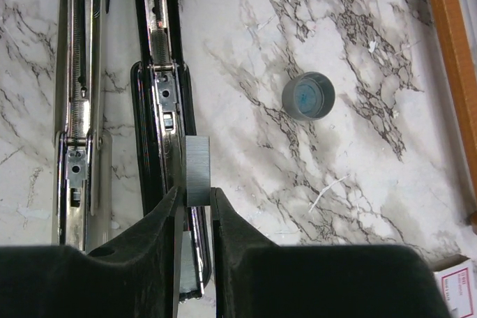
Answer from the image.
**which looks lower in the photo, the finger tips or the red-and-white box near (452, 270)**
the red-and-white box near (452, 270)

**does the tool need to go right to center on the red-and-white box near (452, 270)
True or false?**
true

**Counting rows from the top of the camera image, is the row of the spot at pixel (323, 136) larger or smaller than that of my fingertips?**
smaller

